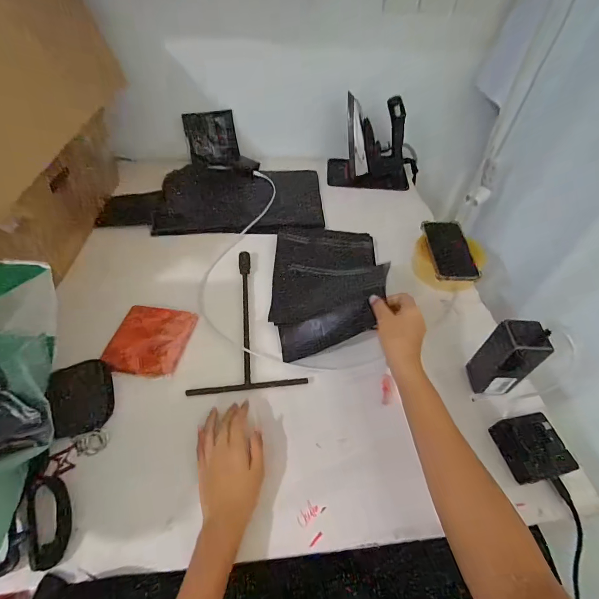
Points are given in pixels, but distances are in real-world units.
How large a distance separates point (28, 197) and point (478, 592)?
2.553ft

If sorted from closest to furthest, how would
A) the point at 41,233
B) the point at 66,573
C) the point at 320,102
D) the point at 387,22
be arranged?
the point at 66,573
the point at 41,233
the point at 387,22
the point at 320,102

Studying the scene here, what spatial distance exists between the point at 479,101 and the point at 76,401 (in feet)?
3.592

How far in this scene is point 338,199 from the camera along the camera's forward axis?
83.1 cm

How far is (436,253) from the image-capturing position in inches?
26.16

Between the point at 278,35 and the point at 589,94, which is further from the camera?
the point at 278,35

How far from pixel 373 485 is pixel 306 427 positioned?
112 millimetres

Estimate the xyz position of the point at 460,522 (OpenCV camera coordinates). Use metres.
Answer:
(0.155, 0.214, 0.326)

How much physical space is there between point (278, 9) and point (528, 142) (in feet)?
2.289

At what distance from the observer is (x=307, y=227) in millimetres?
797

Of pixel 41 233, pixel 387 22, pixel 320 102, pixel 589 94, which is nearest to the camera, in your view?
pixel 41 233

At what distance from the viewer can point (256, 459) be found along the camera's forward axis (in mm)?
416

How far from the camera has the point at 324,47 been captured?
0.881 m

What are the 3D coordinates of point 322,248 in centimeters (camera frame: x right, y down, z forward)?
(4.9, -10.9, 72.6)

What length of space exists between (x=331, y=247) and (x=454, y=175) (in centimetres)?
56.3

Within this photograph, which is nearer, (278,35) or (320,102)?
(278,35)

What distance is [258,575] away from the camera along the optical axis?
42.6 cm

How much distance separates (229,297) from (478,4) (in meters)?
0.834

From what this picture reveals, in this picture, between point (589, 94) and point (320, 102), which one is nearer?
point (589, 94)

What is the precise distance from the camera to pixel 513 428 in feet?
1.485

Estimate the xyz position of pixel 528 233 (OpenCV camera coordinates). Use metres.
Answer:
(0.630, -0.182, 0.936)

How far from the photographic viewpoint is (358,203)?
0.819 m

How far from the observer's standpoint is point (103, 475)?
434 mm
